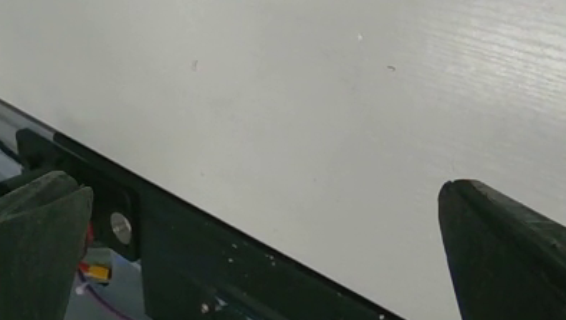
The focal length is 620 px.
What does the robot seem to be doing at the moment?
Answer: No clear task is under way; the gripper is just hovering near the edge of a table with nothing in its grasp.
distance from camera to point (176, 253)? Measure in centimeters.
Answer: Approx. 50.5 cm
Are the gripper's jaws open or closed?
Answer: The jaws are open, with a wide gap between them.
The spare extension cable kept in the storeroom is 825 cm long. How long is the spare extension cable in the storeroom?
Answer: The spare extension cable is 825 cm long.
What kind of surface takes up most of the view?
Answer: A pale, whitish tabletop
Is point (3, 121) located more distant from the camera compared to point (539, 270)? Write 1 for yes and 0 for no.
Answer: 1
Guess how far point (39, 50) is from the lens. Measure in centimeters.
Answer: Approx. 56.6 cm
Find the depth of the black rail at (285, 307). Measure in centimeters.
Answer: Approx. 43.4 cm
